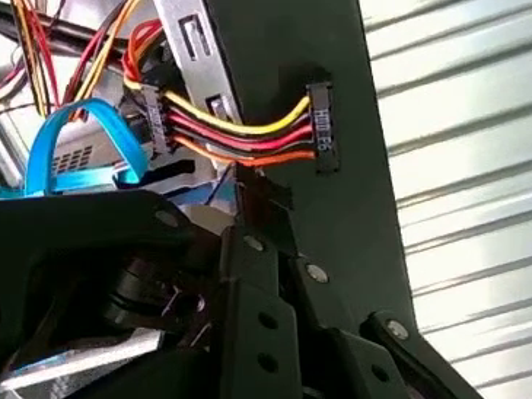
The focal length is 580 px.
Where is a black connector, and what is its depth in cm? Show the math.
Pixel: (319, 91)
Edge pixels: (319, 83), (328, 172)
Apparent span = sqrt((328 - 319)^2 + (172 - 83)^2) = 89 px
Physical span: about 2.2 cm
Depth = focal length * physical span / apparent span = 580 * 2.2 / 89 = 14.3 cm
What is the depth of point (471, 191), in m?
0.38
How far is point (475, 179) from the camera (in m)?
0.37
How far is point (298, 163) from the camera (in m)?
0.17
